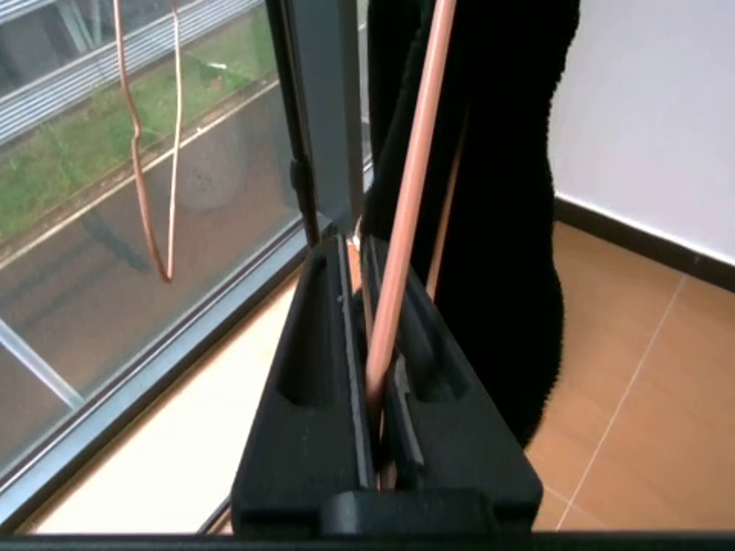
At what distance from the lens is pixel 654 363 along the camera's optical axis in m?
1.375

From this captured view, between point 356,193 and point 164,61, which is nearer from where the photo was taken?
point 164,61

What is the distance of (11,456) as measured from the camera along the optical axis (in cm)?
111.0

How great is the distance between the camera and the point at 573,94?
144.0 cm

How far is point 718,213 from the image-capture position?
1395 mm

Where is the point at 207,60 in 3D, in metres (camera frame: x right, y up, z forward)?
(-0.361, 0.485, 1.091)

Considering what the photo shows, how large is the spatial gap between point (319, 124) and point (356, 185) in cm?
22.7

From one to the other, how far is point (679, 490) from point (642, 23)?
3.527ft

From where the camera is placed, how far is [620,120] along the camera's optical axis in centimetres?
140.1

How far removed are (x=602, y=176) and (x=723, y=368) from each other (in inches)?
23.62

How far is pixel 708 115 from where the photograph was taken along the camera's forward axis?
1.268 m

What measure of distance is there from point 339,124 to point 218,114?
0.348 meters

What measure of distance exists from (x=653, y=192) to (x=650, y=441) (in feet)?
2.221

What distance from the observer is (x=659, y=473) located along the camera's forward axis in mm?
1192

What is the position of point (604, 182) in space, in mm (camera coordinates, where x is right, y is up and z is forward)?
(693, 275, 1547)

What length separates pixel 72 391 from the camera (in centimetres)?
118.3

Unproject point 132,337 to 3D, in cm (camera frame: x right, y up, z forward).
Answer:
(-62.8, -16.6, 127.4)

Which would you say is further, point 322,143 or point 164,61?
point 322,143

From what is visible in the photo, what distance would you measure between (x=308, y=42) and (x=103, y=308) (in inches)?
32.72

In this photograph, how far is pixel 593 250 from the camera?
1640mm
